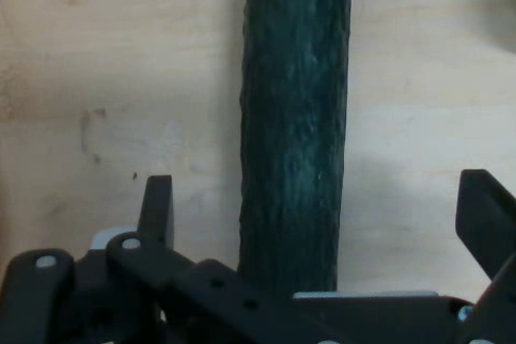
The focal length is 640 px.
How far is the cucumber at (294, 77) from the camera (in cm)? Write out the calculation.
Real size: about 3.5 cm
Edge pixels: (242, 74), (346, 81)
Apparent size = sqrt((346 - 242)^2 + (81 - 74)^2) = 104 px
Depth = focal length * real size / apparent size = 640 * 3.5 / 104 = 21.5 cm
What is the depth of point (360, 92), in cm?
24.6
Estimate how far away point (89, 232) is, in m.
0.25
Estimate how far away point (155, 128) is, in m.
0.26
